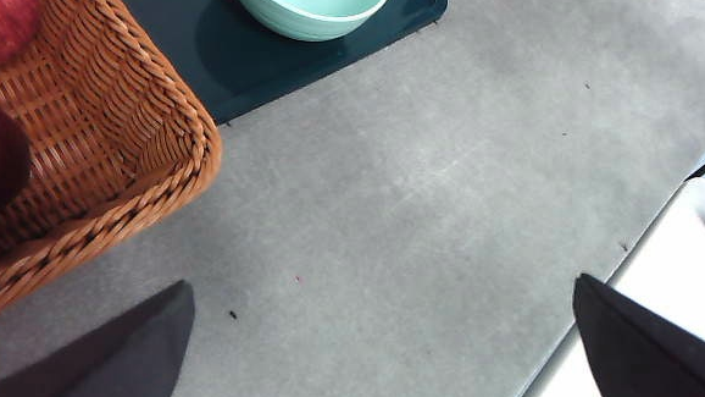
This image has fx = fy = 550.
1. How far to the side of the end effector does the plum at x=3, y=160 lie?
17.1 centimetres to the left
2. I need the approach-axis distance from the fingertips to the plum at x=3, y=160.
12.6 centimetres
